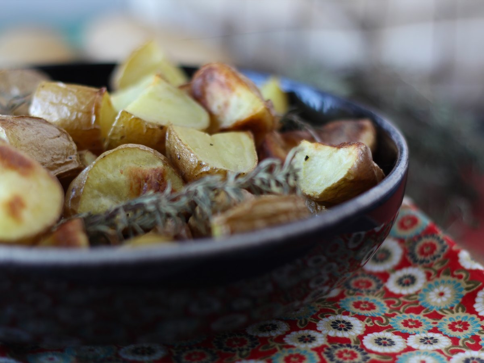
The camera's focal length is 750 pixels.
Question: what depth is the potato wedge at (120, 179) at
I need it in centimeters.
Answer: 27.2cm

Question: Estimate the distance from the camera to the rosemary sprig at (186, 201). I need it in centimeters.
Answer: 25.6cm

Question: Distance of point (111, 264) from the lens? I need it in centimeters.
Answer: 21.5cm

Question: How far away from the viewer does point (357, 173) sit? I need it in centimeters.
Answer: 27.5cm

